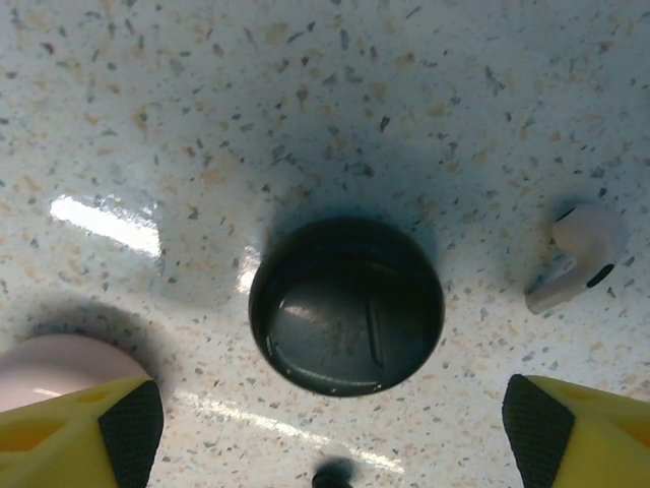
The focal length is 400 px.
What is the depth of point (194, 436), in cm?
13.6
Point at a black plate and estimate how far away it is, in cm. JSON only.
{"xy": [346, 305], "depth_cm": 9.4}
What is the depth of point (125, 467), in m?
0.079
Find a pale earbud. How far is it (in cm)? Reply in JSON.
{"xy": [590, 233], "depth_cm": 9.6}
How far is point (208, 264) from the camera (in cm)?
10.9
